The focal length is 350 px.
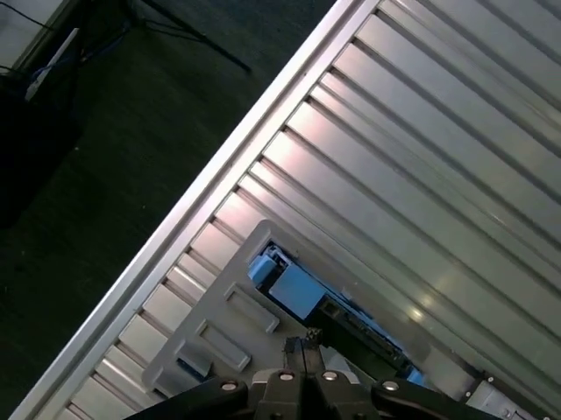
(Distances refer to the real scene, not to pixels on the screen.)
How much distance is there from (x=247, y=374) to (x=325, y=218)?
17.3 centimetres

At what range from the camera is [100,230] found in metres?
1.14

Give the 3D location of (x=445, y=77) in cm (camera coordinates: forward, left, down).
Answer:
(36.0, -17.4, -14.4)

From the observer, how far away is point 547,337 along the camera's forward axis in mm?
357

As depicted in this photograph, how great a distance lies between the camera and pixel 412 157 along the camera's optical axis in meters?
0.36

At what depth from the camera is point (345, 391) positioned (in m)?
0.11

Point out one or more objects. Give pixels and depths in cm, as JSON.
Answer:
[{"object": "dark floor", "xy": [105, 175], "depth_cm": 115.0}, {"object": "table", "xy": [421, 132], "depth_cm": 35.9}, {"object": "holder", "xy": [219, 324], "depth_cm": 34.4}, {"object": "disk", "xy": [298, 290], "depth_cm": 19.8}]

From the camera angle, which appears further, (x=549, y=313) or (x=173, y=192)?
(x=173, y=192)

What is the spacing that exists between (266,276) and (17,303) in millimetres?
1294

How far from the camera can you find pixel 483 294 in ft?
1.17

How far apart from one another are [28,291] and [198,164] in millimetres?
701

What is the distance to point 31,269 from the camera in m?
1.13

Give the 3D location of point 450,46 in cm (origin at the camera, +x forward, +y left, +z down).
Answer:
(36.1, -18.0, -17.7)

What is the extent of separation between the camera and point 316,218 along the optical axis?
35.7 cm

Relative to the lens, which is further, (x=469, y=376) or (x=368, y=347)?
(x=469, y=376)

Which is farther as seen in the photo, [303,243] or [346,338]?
[303,243]

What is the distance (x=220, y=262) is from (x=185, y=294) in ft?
0.16

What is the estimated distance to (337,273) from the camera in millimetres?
354
